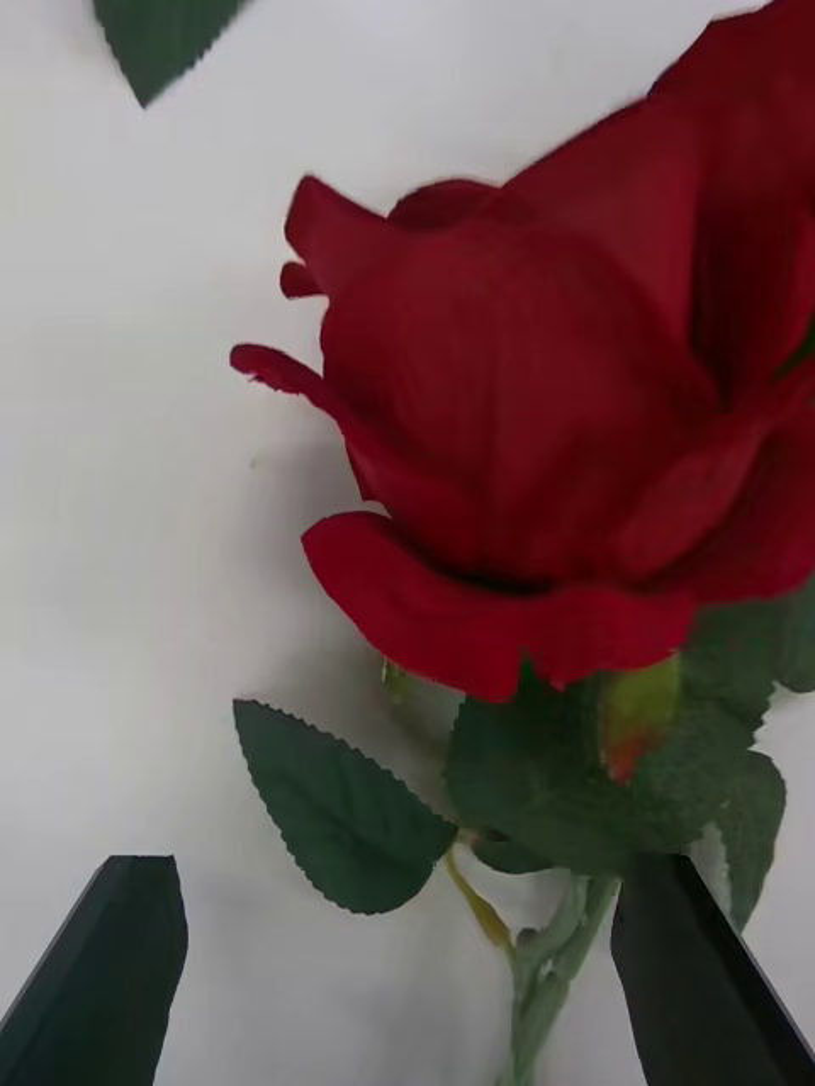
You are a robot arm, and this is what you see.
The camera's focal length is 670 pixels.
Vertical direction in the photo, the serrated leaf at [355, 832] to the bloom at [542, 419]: up.
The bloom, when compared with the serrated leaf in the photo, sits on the right.
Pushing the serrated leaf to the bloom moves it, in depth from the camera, closer
